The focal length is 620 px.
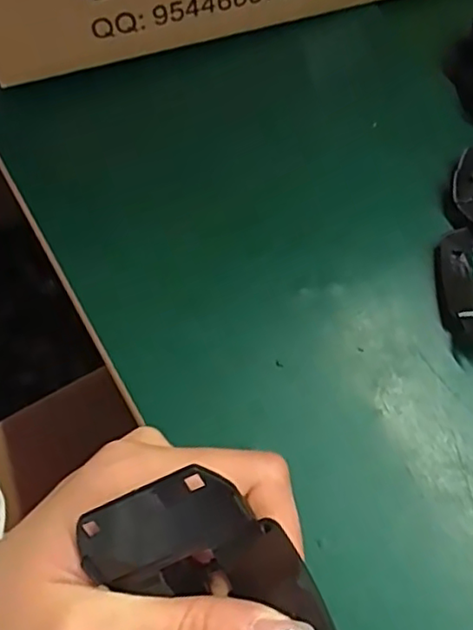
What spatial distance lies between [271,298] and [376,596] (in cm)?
16.9

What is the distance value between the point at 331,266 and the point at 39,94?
0.241m

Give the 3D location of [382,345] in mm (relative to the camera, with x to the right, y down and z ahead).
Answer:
(83, 17, 348)

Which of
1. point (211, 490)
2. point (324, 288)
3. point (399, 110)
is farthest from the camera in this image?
point (399, 110)

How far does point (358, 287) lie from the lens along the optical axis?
0.361m

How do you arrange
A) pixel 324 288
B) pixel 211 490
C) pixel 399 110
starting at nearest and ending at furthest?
pixel 211 490 < pixel 324 288 < pixel 399 110

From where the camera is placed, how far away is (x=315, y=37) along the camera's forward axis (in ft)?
1.487

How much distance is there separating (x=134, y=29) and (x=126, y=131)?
67 millimetres

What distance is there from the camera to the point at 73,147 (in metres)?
0.443

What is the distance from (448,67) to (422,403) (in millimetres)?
254

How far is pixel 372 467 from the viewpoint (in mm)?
325

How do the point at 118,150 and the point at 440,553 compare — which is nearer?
the point at 440,553

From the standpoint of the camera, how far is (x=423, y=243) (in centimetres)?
36.9

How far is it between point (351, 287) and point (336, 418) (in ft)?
0.259

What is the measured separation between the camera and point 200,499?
5.92 inches

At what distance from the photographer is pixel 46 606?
6.13 inches

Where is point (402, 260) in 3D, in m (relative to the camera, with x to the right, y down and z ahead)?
(0.100, -0.033, 0.364)

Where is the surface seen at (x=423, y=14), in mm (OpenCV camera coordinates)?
(144, -232, 465)

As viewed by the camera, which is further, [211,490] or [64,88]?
[64,88]

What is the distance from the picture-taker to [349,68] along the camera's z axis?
0.440 metres

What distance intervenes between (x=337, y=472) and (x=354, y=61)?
0.296 m

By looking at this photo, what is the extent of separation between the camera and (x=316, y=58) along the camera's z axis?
1.457ft

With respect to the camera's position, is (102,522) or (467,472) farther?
(467,472)
